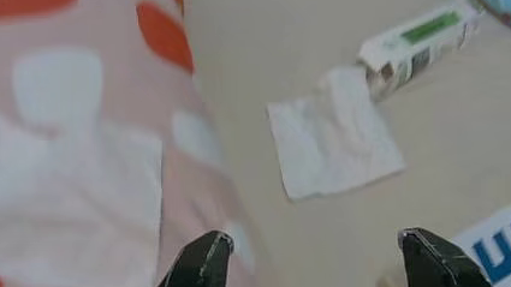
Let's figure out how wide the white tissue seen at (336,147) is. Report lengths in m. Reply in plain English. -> I'd say 0.088 m.
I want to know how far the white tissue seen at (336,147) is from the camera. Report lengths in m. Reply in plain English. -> 0.373 m.
